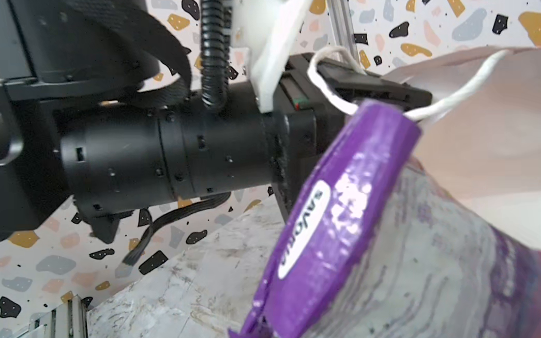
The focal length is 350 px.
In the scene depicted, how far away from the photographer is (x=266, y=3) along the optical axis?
0.157 m

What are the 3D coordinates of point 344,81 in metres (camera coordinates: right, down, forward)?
(0.036, -0.040, 0.172)

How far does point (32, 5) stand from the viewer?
0.137 meters

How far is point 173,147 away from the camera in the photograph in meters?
0.166

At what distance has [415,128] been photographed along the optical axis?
75mm

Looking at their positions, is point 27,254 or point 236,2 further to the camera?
point 27,254

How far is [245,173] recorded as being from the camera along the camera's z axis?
0.586 feet

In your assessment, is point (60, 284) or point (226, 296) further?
point (60, 284)

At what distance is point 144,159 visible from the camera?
0.164 m

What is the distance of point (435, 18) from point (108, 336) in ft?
2.406

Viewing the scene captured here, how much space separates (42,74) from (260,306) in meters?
0.136

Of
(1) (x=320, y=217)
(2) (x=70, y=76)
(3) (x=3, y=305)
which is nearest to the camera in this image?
(1) (x=320, y=217)

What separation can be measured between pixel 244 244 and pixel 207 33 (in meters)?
0.494

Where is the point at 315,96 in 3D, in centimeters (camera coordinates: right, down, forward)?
(2.0, -3.0, 15.9)

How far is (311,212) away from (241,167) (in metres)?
0.098

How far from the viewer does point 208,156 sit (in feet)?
0.557

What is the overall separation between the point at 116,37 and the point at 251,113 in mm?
68

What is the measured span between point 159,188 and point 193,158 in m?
0.023

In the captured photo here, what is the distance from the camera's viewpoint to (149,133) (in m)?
0.164

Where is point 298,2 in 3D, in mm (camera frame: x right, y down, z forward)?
(11, -67, 150)

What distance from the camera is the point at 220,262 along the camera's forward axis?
589 mm

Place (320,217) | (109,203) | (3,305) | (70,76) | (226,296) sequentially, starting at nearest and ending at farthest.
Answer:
(320,217) < (70,76) < (109,203) < (226,296) < (3,305)

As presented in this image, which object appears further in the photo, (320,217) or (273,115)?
(273,115)
